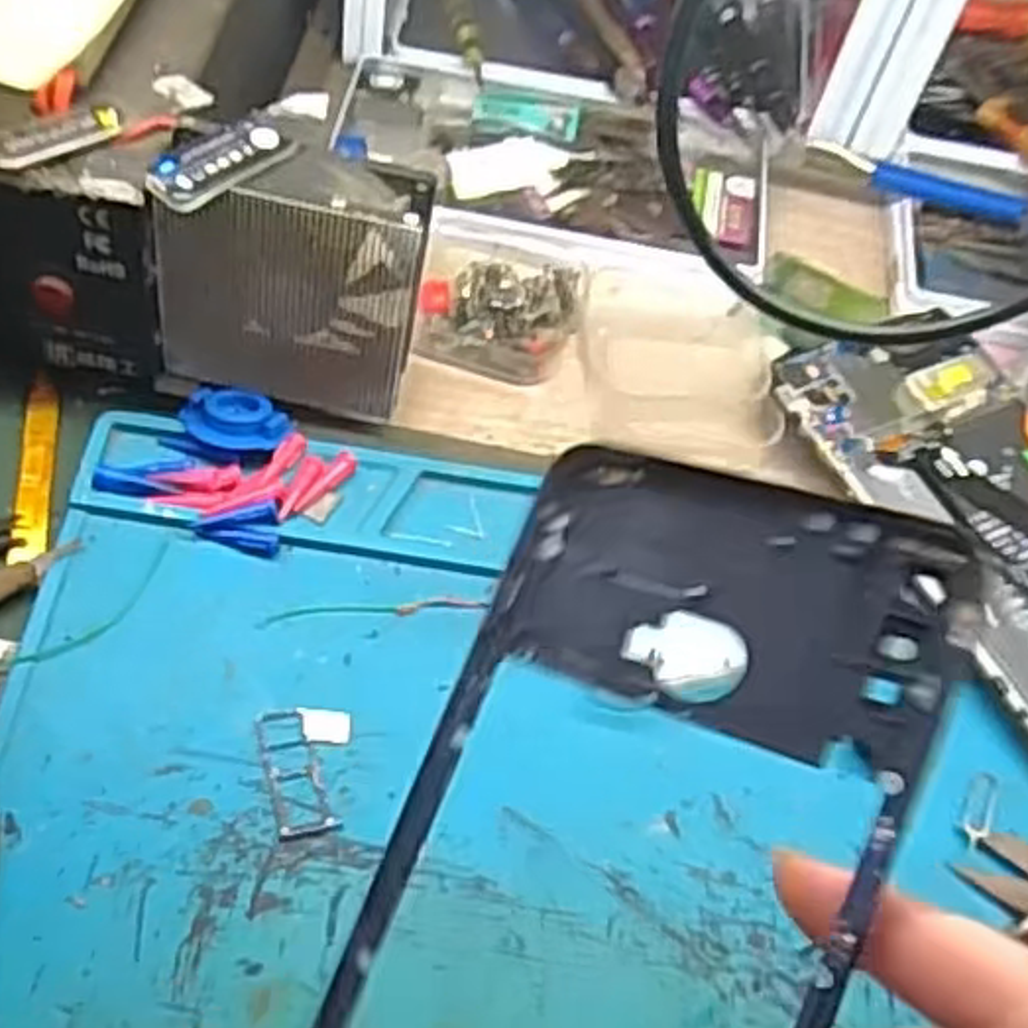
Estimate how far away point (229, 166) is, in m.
0.33
